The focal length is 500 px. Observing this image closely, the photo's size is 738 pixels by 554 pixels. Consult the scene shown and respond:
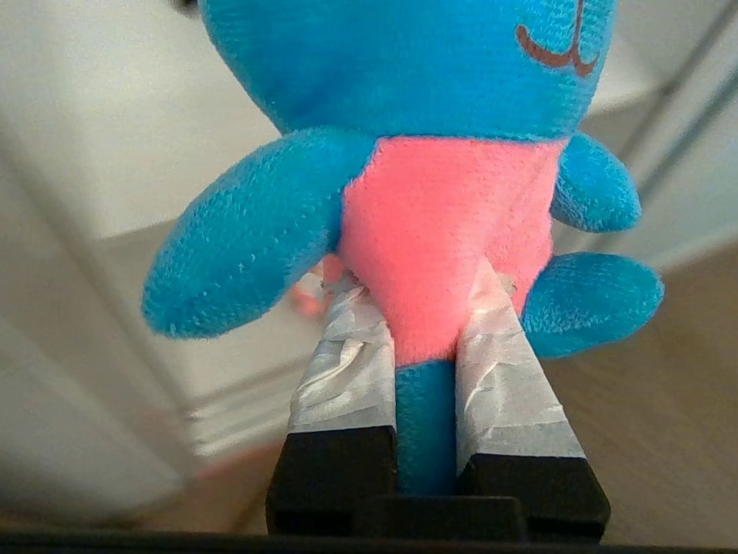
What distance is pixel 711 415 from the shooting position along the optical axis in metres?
0.998

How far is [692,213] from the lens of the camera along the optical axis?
813 mm

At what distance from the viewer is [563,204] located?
0.498ft

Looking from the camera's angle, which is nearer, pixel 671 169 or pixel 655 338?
pixel 671 169

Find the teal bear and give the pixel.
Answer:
(439, 208)

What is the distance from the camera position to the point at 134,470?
0.601m

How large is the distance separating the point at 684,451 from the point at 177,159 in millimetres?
1014

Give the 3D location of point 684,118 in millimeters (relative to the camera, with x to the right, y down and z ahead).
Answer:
(416, -210, 663)

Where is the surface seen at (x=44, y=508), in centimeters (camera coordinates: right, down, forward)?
(-35.9, 25.6, 53.9)

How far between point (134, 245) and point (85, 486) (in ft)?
0.971

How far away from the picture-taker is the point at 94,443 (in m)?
0.514

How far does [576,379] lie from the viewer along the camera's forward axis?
1.018 m

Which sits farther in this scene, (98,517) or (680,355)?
(680,355)

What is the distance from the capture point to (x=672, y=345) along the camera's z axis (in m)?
1.087

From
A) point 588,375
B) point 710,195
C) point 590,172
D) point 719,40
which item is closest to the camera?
point 590,172

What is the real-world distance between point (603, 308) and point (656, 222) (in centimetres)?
79.2

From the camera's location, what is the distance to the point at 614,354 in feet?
3.457

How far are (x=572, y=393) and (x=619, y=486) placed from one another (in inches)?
7.19
